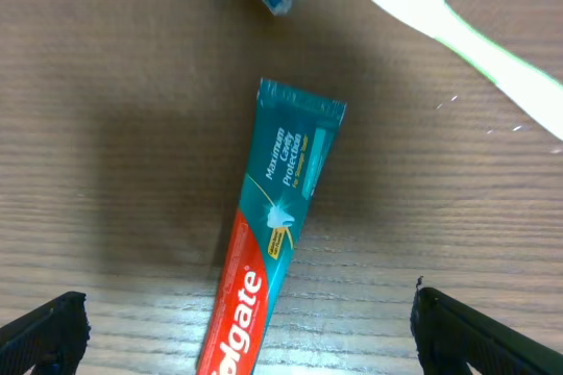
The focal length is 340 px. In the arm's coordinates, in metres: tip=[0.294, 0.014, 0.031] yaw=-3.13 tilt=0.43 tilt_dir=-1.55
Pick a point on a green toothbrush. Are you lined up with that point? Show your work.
Green toothbrush: pixel (536, 92)
Spot straight below the gripper: (241, 278)
Error right in the image ≈ 0.113 m
Error up in the image ≈ 0.072 m
Image right, in the arm's axes = (cos(yaw), sin(yaw)) = (cos(-3.13), sin(-3.13)) = (-1.000, -0.012)
Image up, in the arm's axes = (-sin(yaw), cos(yaw)) = (0.012, -1.000)
Move = error right · image right + error up · image up = 0.113 · (-1.000, -0.012) + 0.072 · (0.012, -1.000) = (-0.112, -0.073) m
Goal = tip + move = (0.294, 0.014) + (-0.112, -0.073) = (0.182, -0.059) m
Distance to move = √((-0.112)² + (-0.073)²) = 0.134 m
Lined up (within 0.02 m)? 0.134 ≥ 0.02, so no
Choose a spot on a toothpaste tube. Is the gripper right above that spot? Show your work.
Toothpaste tube: pixel (297, 118)
Spot straight below the gripper: (241, 278)
Error right in the image ≈ 0.021 m
Error up in the image ≈ 0.060 m
Image right, in the arm's axes = (cos(yaw), sin(yaw)) = (cos(-3.13), sin(-3.13)) = (-1.000, -0.012)
Image up, in the arm's axes = (-sin(yaw), cos(yaw)) = (0.012, -1.000)
Move = error right · image right + error up · image up = 0.021 · (-1.000, -0.012) + 0.060 · (0.012, -1.000) = (-0.020, -0.060) m
Goal = tip + move = (0.294, 0.014) + (-0.020, -0.060) = (0.274, -0.046) m
Distance to move = √((-0.020)² + (-0.060)²) = 0.063 m
Lined up (within 0.02 m)? 0.063 ≥ 0.02, so no
